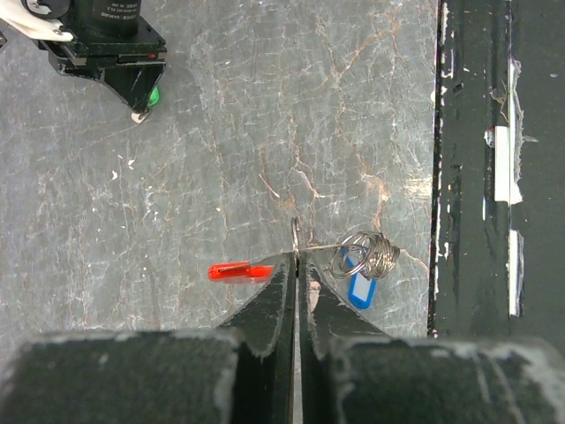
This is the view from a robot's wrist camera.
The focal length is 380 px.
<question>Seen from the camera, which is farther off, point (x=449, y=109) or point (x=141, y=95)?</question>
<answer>point (x=141, y=95)</answer>
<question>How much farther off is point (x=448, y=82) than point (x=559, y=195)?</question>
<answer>~4.8 cm</answer>
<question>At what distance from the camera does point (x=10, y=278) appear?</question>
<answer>~46.7 cm</answer>
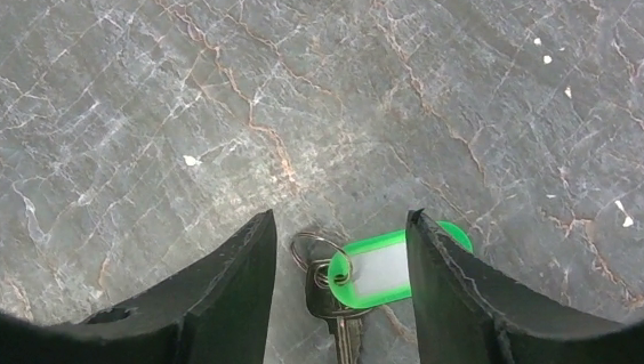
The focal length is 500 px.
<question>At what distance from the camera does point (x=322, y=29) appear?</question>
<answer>~18.1 cm</answer>
